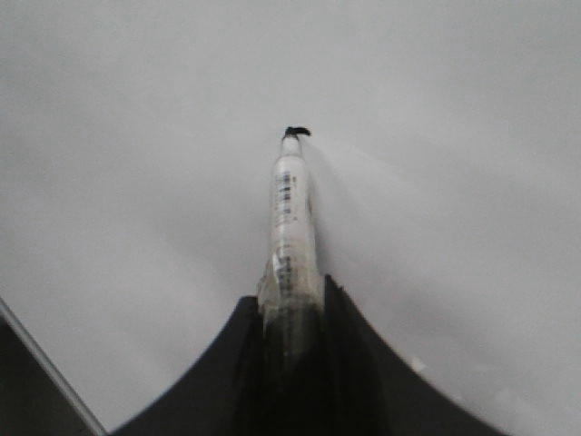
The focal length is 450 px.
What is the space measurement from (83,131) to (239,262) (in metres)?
0.129

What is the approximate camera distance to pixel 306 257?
0.481ft

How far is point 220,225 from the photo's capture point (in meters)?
0.229

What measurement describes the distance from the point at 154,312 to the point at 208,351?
0.189 m

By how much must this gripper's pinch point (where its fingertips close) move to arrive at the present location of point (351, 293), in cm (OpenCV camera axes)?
(2.7, 0.8, 9.0)

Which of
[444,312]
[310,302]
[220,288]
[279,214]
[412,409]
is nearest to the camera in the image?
[412,409]

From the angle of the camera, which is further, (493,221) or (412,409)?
(493,221)

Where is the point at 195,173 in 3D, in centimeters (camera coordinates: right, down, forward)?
(-4.7, -1.7, 23.0)

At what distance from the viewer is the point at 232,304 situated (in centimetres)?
23.3

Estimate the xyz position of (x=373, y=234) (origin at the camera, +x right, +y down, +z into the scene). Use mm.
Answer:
(38, 12, 199)

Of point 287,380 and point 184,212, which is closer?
point 287,380

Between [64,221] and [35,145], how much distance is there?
5.3 centimetres

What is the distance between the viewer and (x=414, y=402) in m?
0.070

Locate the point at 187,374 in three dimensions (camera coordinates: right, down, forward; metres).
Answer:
(-0.018, 0.030, 0.080)

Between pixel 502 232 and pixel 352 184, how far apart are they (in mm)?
63

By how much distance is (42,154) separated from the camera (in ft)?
0.972

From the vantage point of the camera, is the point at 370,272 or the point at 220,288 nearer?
the point at 370,272

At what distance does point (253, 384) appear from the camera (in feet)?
0.252

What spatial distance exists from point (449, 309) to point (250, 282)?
95 mm

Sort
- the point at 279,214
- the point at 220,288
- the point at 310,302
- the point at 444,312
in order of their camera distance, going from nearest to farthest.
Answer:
the point at 310,302, the point at 279,214, the point at 444,312, the point at 220,288

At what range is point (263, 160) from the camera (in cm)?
21.6

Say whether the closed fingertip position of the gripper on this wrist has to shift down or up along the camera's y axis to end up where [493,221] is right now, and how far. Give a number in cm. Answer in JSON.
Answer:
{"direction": "up", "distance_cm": 2.7}

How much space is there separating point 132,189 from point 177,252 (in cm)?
4.6

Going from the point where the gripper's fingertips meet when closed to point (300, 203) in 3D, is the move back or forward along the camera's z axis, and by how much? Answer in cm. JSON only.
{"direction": "forward", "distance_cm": 4.5}

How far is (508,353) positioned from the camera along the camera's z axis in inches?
6.95

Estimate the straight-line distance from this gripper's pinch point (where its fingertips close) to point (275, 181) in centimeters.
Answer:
7.4

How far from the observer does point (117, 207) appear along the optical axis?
263mm
